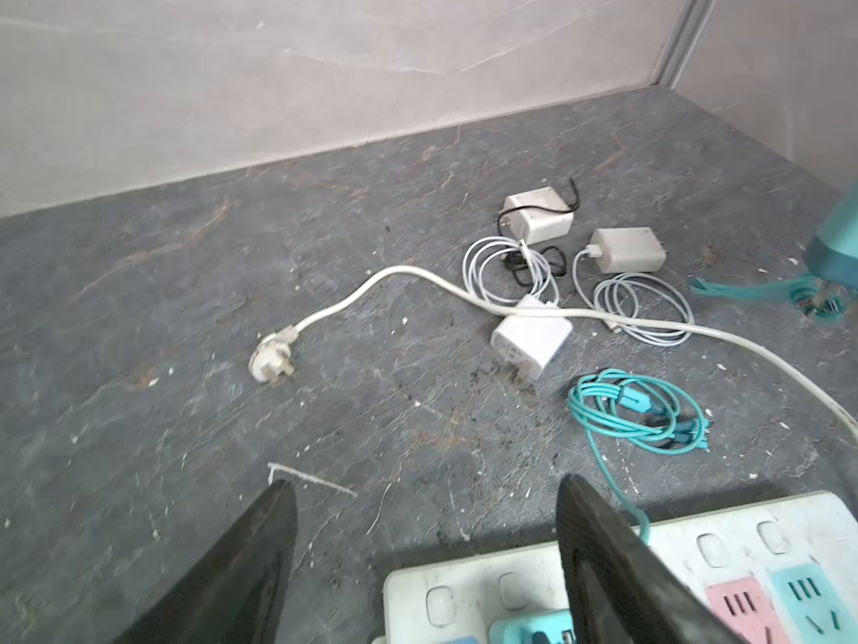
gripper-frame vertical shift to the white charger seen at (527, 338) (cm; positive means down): 9.1
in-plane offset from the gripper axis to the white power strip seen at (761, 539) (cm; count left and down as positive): [-20.6, 14.7]
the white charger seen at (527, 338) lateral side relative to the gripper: right
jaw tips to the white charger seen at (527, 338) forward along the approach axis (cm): 20.4
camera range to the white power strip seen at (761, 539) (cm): 23.3
